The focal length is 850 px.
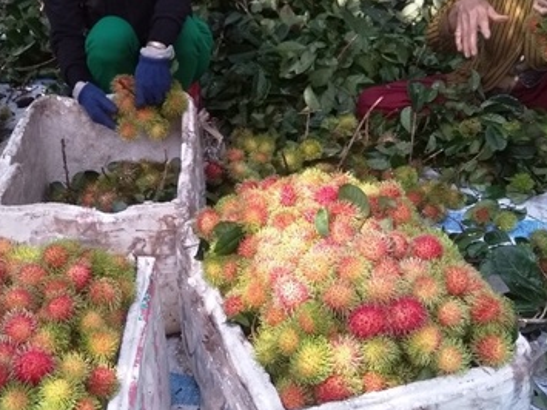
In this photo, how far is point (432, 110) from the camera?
256 cm

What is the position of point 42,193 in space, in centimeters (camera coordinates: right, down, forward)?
(-63, -3, 229)

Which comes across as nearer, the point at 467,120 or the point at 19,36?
the point at 467,120

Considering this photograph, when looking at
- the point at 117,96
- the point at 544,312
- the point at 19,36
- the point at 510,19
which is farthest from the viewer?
the point at 19,36

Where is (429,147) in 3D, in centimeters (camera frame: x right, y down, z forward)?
(45, -17, 250)

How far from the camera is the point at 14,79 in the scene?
306cm

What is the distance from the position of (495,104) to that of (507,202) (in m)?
0.30

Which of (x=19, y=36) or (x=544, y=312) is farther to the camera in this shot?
(x=19, y=36)

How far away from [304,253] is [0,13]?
2.36 m

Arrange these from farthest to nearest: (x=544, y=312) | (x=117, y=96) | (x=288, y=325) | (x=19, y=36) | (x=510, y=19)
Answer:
1. (x=19, y=36)
2. (x=510, y=19)
3. (x=117, y=96)
4. (x=544, y=312)
5. (x=288, y=325)

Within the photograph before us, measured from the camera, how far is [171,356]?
199 cm

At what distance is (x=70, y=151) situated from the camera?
2.36 metres

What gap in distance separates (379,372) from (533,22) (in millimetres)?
1436

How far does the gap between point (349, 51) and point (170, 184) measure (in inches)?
35.8

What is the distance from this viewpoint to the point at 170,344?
2032mm

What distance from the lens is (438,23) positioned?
2.63m

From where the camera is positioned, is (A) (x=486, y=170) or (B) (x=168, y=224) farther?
(A) (x=486, y=170)

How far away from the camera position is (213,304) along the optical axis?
5.16ft

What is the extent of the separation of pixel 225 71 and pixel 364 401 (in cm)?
168

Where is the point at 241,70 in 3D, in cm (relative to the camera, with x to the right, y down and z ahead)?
(-11, -44, 275)

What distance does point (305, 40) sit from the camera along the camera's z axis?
288 cm

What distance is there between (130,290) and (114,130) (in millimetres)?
771

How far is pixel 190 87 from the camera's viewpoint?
2.49 m
